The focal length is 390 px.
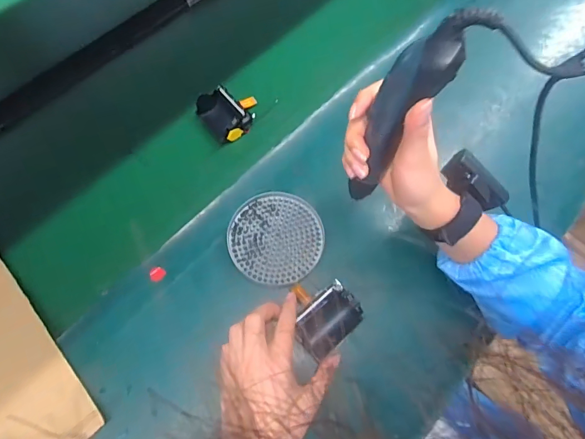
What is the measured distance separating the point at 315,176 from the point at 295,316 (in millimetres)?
189

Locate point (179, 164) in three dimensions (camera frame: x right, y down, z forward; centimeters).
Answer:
(-14.9, -7.3, 51.4)

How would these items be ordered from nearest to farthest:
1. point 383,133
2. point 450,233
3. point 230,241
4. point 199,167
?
point 383,133 < point 450,233 < point 230,241 < point 199,167

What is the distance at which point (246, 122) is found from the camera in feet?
1.73

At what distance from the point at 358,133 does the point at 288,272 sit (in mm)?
186

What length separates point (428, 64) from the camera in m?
0.28

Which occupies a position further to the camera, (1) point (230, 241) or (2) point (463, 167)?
(1) point (230, 241)

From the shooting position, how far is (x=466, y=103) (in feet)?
1.94

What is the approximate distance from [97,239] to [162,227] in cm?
8.3

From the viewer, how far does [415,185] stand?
0.34m

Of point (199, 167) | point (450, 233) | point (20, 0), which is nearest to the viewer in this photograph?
point (450, 233)

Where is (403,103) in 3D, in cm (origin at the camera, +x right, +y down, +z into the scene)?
(9.1, -9.5, 31.3)

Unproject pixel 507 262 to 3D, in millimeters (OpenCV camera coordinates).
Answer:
(219, 43, 389)

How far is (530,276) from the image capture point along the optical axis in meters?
0.39

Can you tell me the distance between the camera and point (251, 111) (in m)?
0.56

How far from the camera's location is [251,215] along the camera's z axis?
47.8 cm

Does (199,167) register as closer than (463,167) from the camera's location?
No

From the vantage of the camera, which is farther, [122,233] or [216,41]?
[216,41]

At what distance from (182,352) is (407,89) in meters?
0.37

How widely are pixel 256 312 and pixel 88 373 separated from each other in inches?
7.79

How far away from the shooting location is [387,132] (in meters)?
0.34

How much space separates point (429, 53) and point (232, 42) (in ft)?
1.85

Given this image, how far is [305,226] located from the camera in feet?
1.57
